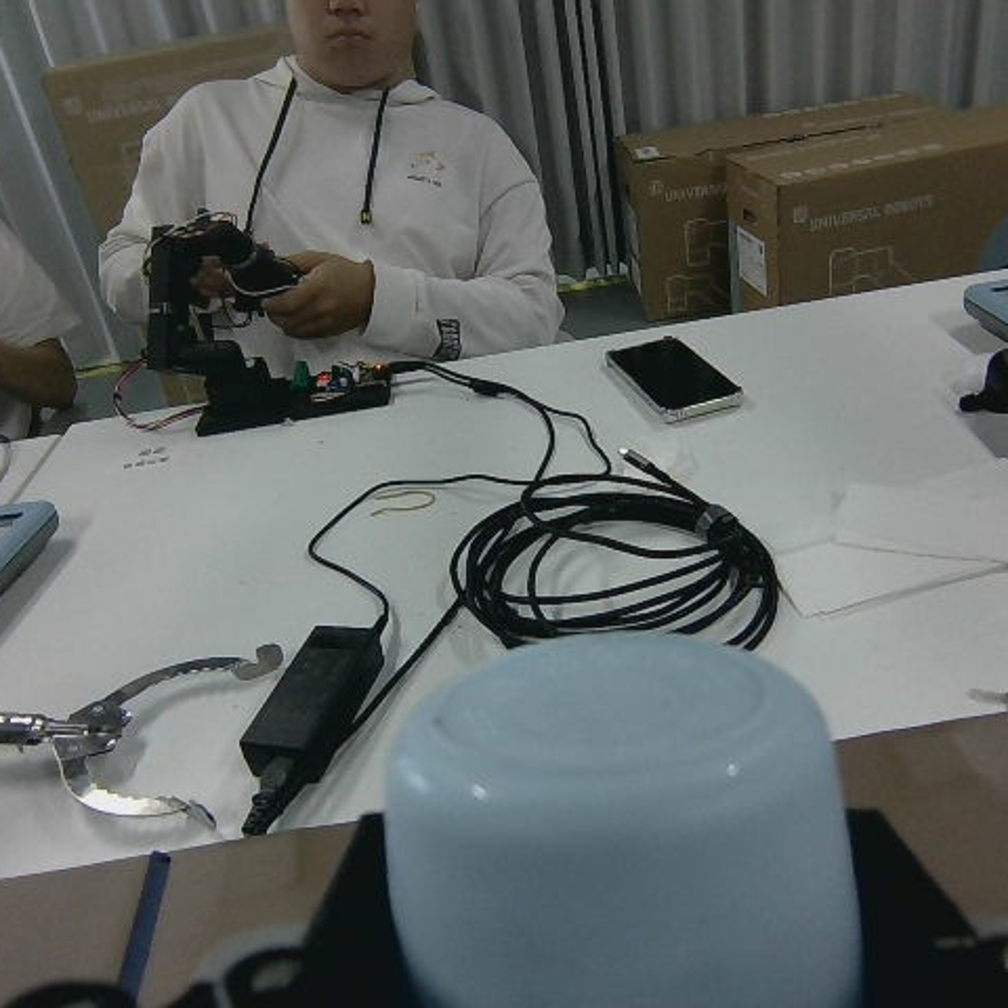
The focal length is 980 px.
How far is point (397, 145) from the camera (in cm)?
128.6
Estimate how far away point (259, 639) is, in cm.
69.0
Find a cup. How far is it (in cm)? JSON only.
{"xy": [614, 820], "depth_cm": 10.4}
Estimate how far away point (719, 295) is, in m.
2.97
